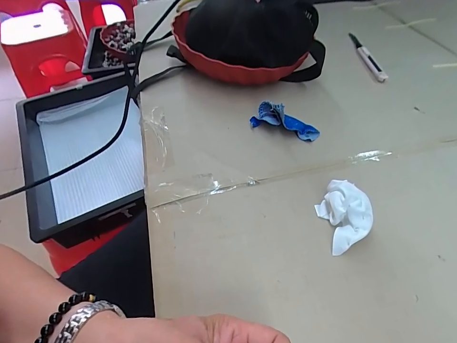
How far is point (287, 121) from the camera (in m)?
0.369
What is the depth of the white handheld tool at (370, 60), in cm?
52.1
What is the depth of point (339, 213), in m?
0.262
